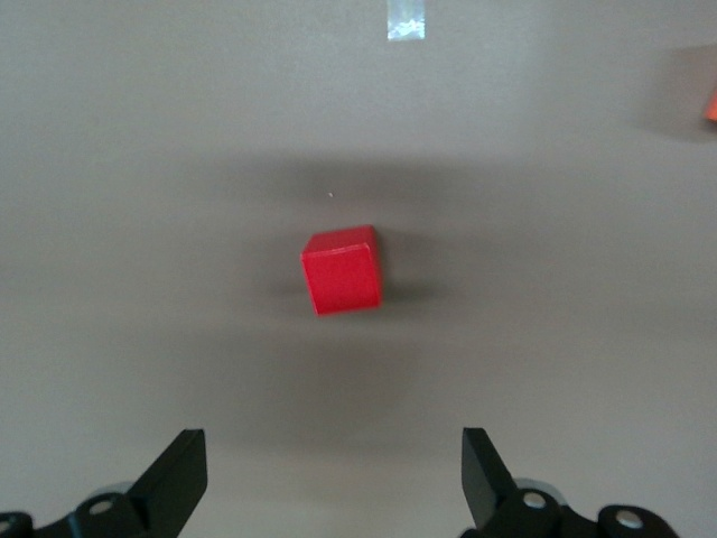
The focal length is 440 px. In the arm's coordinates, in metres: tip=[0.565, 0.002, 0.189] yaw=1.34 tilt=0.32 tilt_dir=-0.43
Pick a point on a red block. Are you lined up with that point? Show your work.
Red block: at (340, 260)
Going straight down, the gripper lands at: (359, 280)
Gap right in the image: about -0.014 m
Gap up in the image: about 0.014 m
Image right, in the arm's axes = (cos(yaw), sin(yaw)) = (cos(1.34), sin(1.34)) = (0.229, 0.973)
Image up, in the arm's axes = (-sin(yaw), cos(yaw)) = (-0.973, 0.229)
Move = gap right * image right + gap up * image up = -0.014 * (0.229, 0.973) + 0.014 * (-0.973, 0.229) = (-0.017, -0.010) m
Goal = tip + move = (0.565, 0.002) + (-0.017, -0.010) = (0.548, -0.008) m
Distance to move = sqrt((-0.017)^2 + (-0.010)^2) = 0.01972 m
Lined up (within 0.02 m)? 0.01972 < 0.02, so yes
